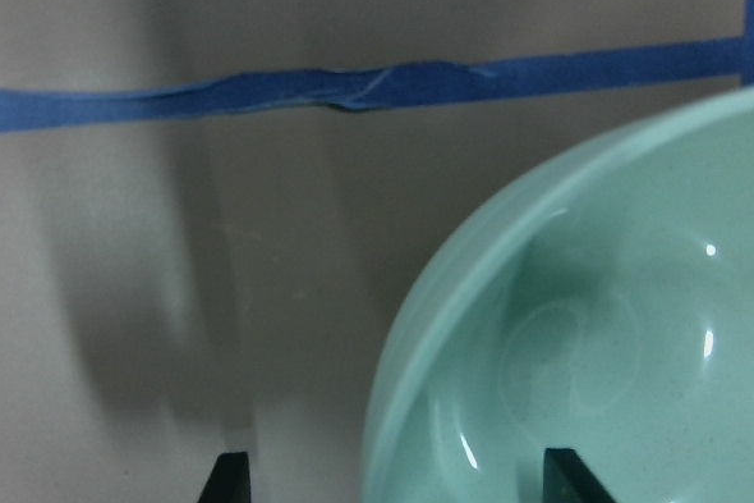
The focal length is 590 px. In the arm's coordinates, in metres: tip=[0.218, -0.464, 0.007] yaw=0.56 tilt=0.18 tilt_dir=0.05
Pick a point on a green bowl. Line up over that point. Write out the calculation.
Green bowl: pixel (579, 319)
Going straight down, the gripper lands at: (394, 473)
Offset right in the picture ≈ 0.053 m
Offset up in the picture ≈ 0.039 m
Picture right, in the arm's axes = (cos(yaw), sin(yaw)) = (cos(0.56), sin(0.56)) = (0.847, 0.531)
Picture up, in the arm's axes = (-sin(yaw), cos(yaw)) = (-0.531, 0.847)
Move = offset right × picture right + offset up × picture up = 0.053 × (0.847, 0.531) + 0.039 × (-0.531, 0.847) = (0.024, 0.061) m
New position = tip + move = (0.218, -0.464) + (0.024, 0.061) = (0.242, -0.403) m
Length of the move = √(0.024² + 0.061²) = 0.066 m
Lined up to begin with (within 0.02 m)? 0.066 ≥ 0.02, so no
